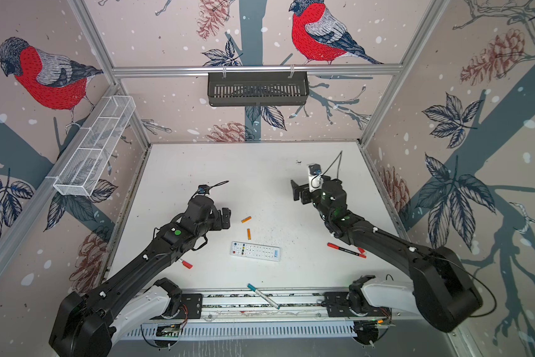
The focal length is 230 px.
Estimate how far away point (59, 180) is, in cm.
65.9
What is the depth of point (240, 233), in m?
0.913
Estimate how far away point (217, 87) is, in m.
0.982
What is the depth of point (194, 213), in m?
0.608
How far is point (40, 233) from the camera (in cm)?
64.9
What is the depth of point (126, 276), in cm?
46.4
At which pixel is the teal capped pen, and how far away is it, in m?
(248, 285), 0.787 m
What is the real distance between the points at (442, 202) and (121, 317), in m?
0.992
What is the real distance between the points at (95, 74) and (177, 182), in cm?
55.5
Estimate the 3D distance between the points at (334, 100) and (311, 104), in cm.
11.4
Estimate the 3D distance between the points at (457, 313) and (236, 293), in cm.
58.0
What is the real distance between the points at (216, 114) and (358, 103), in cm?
70.2
